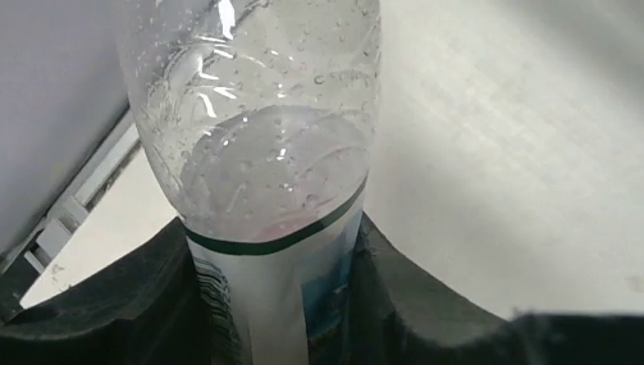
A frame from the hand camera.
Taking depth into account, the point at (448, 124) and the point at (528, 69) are 4.4cm apart.
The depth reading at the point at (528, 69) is 25.7cm.
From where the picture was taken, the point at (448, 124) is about 26.7cm away.
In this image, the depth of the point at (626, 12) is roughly 24.7cm.
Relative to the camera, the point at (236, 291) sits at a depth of 9.6cm.
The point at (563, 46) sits 25.3cm from the camera.
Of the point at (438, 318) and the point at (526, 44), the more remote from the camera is the point at (526, 44).
